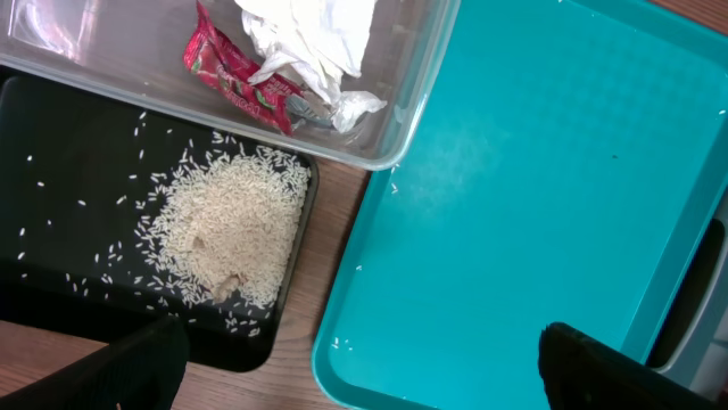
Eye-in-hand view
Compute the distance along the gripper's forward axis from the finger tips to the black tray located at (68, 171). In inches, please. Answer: 8.2 inches.
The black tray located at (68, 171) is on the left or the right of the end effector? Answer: Left.
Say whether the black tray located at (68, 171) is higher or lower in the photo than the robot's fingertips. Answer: Higher.
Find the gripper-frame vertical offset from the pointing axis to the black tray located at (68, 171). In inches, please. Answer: Down: 1.3 inches.
